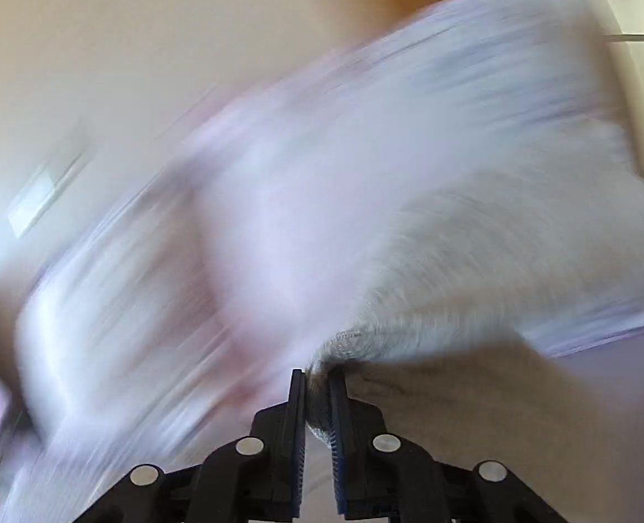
Q: Does the spot at (589,387) lie farther from the camera than the spot at (223,34)?
A: no
Q: Between the spot at (227,174) and the spot at (223,34), what's the distance (m)? Number only.
A: 0.214
Q: Of the two, the spot at (427,60) and the spot at (154,216), which is closest to the camera?
A: spot at (427,60)
Q: How far is the spot at (154,216) to the spot at (589,387) (m)? Number only.
A: 0.458
Q: How far away from the viewer does the spot at (104,81) sit (m)? Number only.
A: 0.411
Q: What's the distance between the spot at (239,153) and the spot at (104,81) (m)? Number only.
A: 0.322
Q: Depth reading at the spot at (227,174) (m)? Number only.
A: 0.354
Q: the depth at the spot at (239,153) (m)? Number only.
A: 0.344
